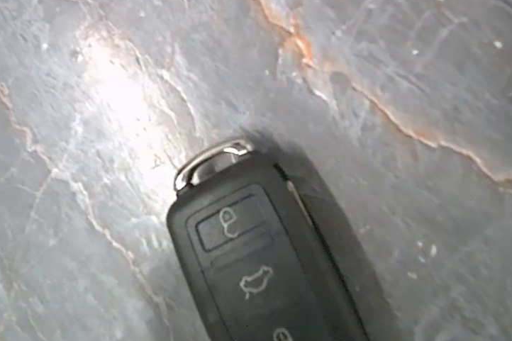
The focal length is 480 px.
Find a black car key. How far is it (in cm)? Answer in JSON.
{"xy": [280, 317], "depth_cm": 10.6}
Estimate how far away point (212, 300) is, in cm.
11.0
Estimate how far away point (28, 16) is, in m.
0.138
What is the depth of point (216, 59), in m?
0.125
